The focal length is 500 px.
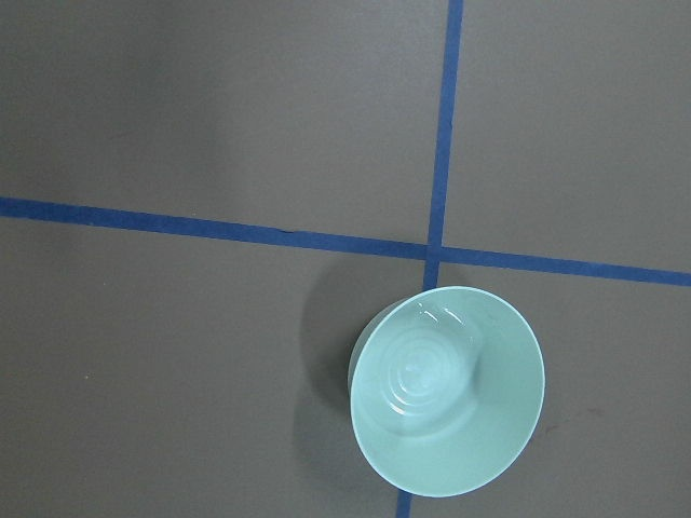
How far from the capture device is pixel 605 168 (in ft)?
1.146

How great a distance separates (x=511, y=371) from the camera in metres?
0.311

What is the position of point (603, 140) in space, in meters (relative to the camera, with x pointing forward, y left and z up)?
(0.347, -0.179, 0.084)

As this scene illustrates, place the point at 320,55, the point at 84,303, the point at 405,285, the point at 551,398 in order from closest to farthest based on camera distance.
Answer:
the point at 84,303 → the point at 320,55 → the point at 405,285 → the point at 551,398

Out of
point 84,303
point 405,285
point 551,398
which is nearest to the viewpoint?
point 84,303

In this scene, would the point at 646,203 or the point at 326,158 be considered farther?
the point at 646,203

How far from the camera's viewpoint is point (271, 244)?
29.4 centimetres

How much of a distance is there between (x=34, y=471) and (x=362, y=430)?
179 mm

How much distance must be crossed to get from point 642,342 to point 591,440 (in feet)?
0.266

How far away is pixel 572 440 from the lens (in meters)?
0.356

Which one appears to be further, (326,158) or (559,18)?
(559,18)

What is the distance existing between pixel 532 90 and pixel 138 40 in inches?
9.57

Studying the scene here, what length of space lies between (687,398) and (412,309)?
24.2 cm

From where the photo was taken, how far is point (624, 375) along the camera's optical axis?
364mm

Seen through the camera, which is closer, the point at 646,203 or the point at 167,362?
the point at 167,362

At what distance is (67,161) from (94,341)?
3.83 inches

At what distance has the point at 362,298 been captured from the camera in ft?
1.016

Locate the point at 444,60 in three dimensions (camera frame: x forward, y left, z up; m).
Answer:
(0.314, -0.062, 0.126)

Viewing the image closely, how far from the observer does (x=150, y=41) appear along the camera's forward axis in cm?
27.0

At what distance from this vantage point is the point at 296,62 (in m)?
0.291

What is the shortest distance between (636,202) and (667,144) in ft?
0.163

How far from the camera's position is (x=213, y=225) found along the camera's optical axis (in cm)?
28.5

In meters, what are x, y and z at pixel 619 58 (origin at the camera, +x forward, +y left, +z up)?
(0.346, -0.190, 0.141)
